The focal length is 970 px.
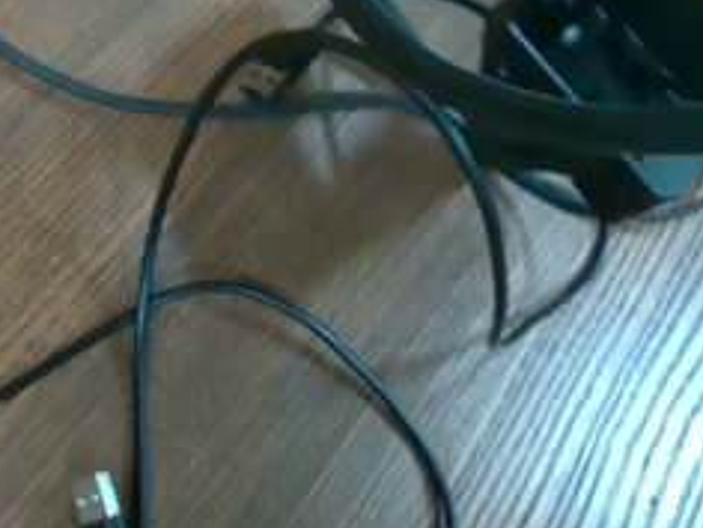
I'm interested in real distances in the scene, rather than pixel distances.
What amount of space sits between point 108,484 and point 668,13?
0.184 metres

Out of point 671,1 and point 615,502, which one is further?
point 615,502

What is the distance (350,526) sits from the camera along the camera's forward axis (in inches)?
11.23

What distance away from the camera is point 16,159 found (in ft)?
0.930

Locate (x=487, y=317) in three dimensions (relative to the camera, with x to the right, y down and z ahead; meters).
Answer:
(0.046, 0.019, 0.333)

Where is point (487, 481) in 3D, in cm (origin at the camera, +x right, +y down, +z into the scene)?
(4.4, 7.1, 31.0)

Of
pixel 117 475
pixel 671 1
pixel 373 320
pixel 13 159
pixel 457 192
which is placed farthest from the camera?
pixel 457 192

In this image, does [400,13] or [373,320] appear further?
[400,13]

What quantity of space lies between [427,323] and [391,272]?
0.067 ft

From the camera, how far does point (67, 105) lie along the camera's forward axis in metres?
0.296

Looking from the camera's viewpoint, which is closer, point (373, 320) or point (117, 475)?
point (117, 475)

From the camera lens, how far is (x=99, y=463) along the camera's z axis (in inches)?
10.29

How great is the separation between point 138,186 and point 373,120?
3.53 inches

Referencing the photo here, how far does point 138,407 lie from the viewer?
0.270 meters

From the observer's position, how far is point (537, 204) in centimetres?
36.0

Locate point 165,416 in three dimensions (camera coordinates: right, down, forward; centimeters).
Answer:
(-5.4, 4.4, 27.4)

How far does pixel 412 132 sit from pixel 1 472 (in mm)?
181

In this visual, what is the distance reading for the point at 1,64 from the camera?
0.292 meters

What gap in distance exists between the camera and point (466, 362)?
0.323m

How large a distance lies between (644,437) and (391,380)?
0.100 m

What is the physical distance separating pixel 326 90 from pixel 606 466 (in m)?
0.161

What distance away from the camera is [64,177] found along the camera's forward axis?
11.32 inches

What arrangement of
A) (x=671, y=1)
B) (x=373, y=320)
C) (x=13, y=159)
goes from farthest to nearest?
(x=373, y=320) > (x=13, y=159) > (x=671, y=1)
